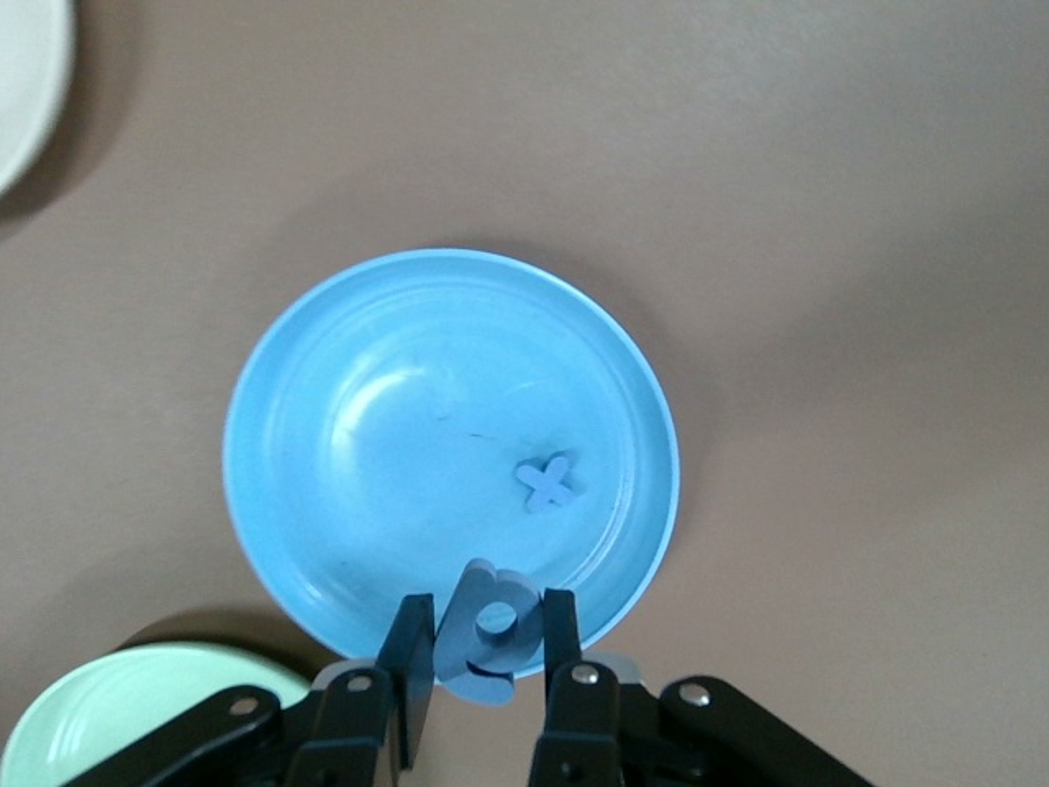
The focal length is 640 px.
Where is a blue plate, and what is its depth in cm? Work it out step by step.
Location: (431, 373)
Endpoints: (223, 461), (673, 439)
Size in the image = sqrt((673 - 223)^2 + (461 - 439)^2) = 451 px
Real size ≈ 19.5 cm
Depth = focal length * real size / size in the image = 640 * 19.5 / 451 = 27.7 cm
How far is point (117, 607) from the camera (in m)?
0.323
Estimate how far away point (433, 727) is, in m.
0.331
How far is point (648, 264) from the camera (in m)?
0.279
